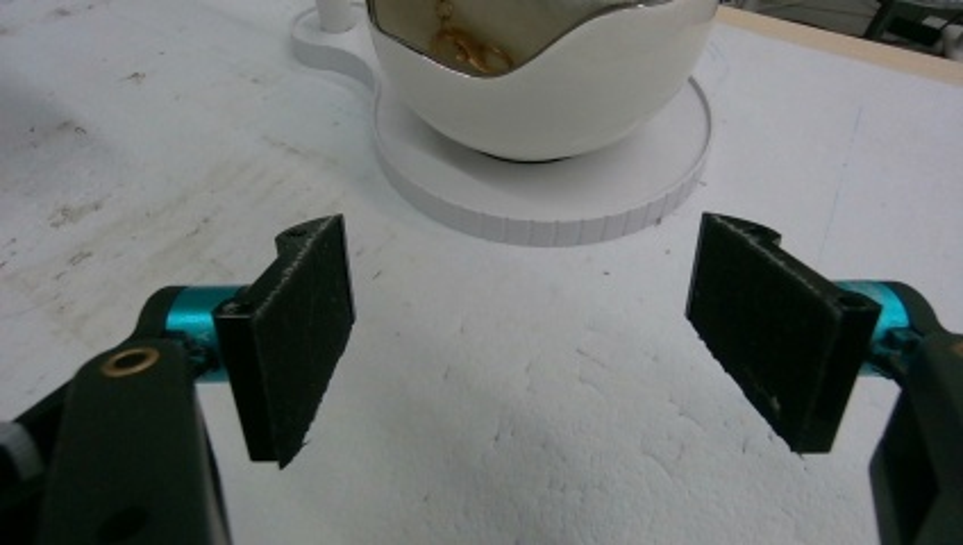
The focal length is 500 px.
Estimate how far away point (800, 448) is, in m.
0.08
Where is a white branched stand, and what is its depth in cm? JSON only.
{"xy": [582, 198], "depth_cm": 20.6}
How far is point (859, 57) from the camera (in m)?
0.30
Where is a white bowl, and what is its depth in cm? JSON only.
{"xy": [600, 71], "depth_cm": 15.7}
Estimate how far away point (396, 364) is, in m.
0.17
